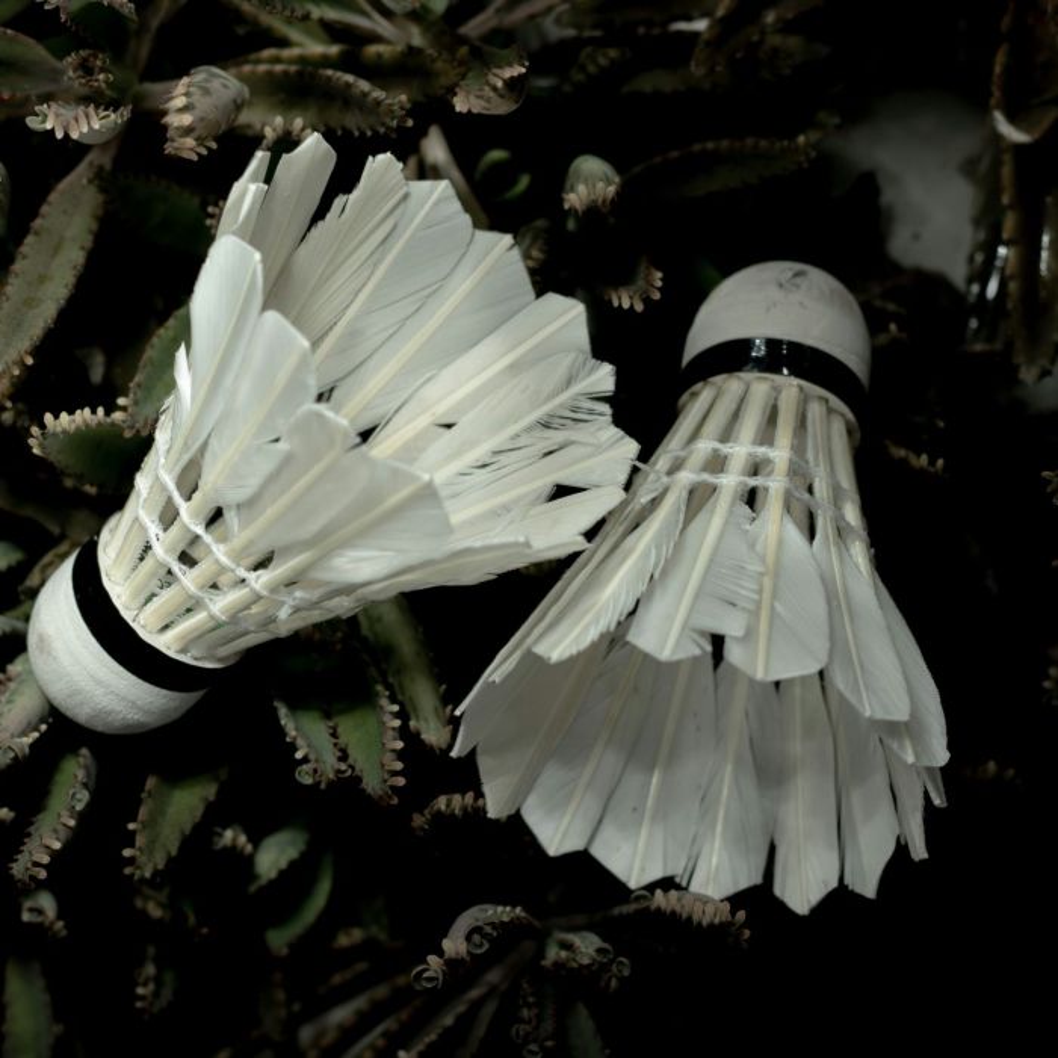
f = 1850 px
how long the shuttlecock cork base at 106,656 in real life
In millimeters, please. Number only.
25
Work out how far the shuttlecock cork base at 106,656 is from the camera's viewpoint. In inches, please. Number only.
10.0
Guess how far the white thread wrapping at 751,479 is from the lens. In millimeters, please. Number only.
247
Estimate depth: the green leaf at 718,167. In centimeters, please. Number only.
28.9
